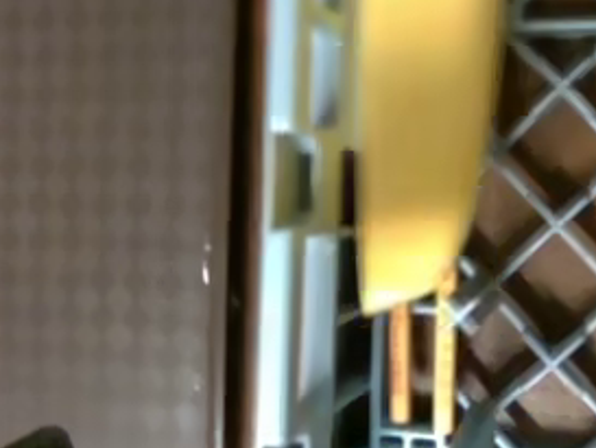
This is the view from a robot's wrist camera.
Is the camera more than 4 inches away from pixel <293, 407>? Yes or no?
yes
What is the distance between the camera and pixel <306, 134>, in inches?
~8.8 inches
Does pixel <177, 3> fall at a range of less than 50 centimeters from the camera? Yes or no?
yes
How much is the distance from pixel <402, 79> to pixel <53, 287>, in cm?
~27.8 centimeters
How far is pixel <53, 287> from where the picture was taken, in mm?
~364 millimeters
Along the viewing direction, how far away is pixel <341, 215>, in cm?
~25.5 centimeters
